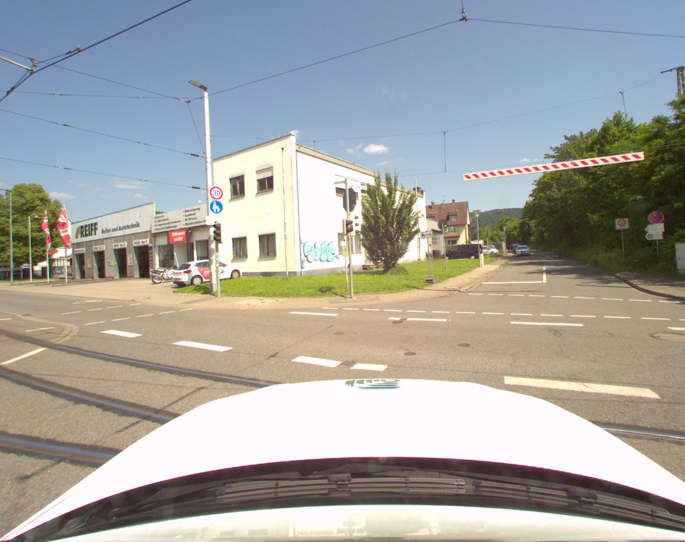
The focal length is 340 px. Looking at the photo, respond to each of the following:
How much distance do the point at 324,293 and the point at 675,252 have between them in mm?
14782

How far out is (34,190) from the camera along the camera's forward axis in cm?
4715

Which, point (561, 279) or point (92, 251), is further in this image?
point (92, 251)

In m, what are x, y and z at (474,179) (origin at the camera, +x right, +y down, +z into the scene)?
(4.73, -3.22, 11.60)

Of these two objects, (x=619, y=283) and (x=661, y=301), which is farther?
(x=619, y=283)

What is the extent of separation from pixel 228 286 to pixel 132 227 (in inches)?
850

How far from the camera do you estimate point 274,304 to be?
40.9 ft

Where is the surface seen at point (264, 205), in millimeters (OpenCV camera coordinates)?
(-5070, -4297, 22561)

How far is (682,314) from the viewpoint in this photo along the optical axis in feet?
24.5

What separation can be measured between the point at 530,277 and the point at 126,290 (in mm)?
23696

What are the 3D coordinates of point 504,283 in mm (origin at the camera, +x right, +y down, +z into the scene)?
(7478, 579, 15151)

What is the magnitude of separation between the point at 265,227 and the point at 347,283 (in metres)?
10.4

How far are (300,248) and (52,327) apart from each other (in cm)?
1296

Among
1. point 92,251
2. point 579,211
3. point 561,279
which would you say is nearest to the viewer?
point 561,279

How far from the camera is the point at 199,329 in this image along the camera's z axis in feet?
27.6

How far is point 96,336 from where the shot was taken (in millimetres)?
8178

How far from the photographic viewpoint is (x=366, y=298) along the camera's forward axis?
12.6 metres

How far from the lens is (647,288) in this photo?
35.7ft

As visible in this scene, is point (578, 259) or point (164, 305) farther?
point (578, 259)

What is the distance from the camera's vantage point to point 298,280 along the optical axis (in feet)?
59.4

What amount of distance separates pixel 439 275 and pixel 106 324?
47.0 feet

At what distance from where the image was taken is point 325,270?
23.4 meters

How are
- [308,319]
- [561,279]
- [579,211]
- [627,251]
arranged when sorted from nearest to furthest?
[308,319]
[561,279]
[627,251]
[579,211]
